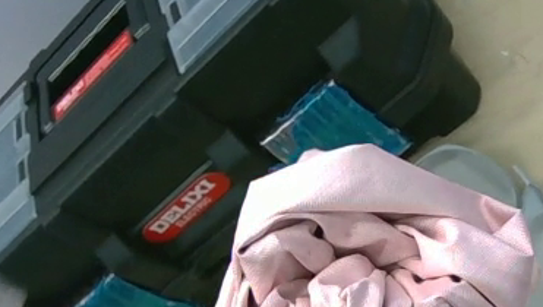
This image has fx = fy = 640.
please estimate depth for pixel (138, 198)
45.1 centimeters
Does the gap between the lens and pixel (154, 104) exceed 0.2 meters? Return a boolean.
True
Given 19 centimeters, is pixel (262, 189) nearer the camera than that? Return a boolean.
True
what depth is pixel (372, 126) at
42.1 centimeters
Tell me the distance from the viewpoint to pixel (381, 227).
9.7 centimeters
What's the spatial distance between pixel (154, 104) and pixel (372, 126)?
14.0 centimeters
